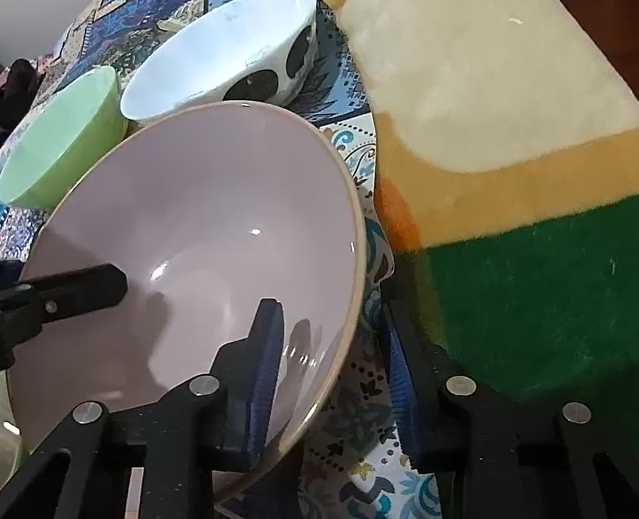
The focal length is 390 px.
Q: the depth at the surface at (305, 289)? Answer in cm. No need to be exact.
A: 14
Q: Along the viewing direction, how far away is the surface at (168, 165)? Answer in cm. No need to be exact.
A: 17
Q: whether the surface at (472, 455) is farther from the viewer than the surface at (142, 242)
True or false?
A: false
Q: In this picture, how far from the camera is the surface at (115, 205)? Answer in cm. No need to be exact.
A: 17
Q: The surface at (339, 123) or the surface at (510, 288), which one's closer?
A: surface at (510, 288)
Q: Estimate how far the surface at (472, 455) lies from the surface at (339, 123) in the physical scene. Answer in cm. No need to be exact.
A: 16
